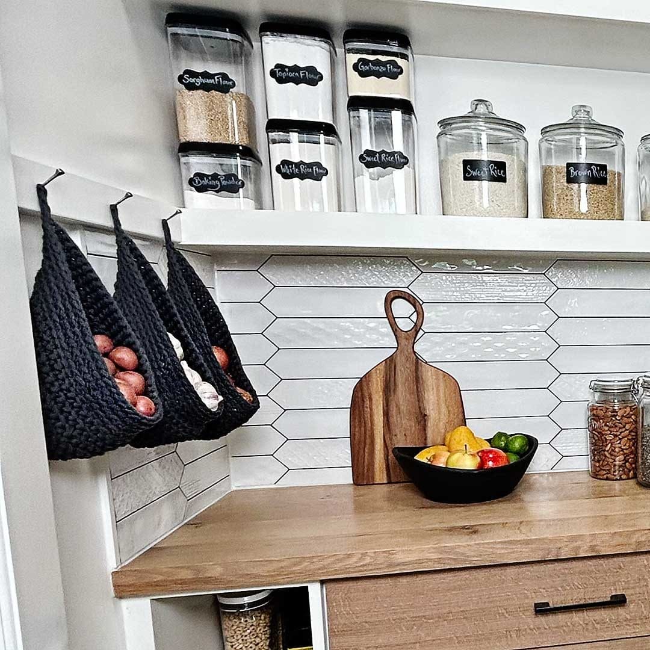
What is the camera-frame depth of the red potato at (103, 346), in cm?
85.5
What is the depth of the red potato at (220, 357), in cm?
118.5
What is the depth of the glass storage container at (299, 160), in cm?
129.9
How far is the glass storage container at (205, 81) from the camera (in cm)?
125.6
